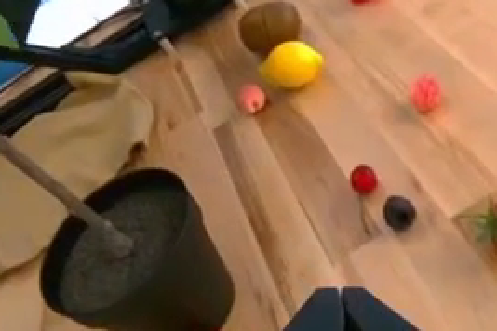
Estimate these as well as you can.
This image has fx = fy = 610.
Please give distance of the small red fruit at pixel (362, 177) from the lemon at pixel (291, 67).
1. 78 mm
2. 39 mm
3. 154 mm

3

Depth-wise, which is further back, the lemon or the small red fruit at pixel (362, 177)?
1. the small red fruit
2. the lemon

2

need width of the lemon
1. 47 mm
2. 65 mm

1

